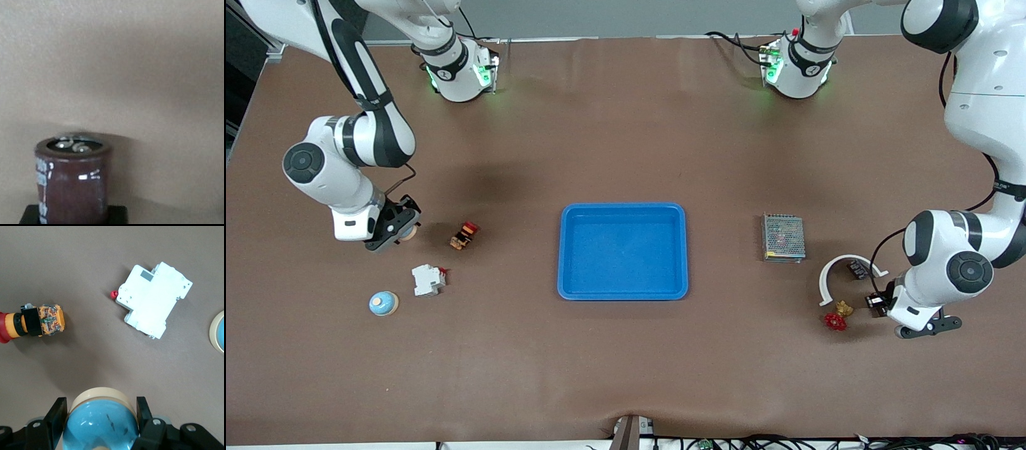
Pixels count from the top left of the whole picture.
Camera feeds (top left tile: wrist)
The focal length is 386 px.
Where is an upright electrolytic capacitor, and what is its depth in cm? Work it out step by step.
Pixel: (72, 220)
Edges: (40, 222), (106, 222)
Apparent size = 106 - 40 = 66 px
Physical size ≈ 2.5 cm
Distance = focal length · physical size / apparent size = 386 · 2.5 / 66 = 14.6 cm
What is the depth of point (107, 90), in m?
0.162
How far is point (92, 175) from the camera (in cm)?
13.8
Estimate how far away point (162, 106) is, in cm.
16.0
